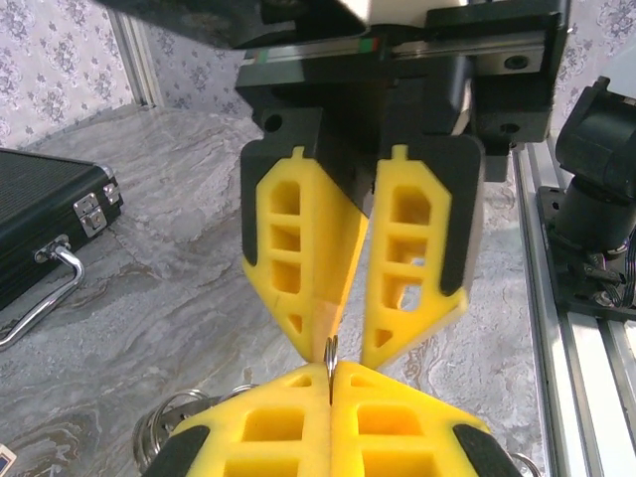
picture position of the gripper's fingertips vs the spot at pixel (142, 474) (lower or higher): higher
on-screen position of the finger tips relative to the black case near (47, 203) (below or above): below
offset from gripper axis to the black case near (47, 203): left 10.1 inches / down 2.0 inches
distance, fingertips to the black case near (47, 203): 14.6 inches
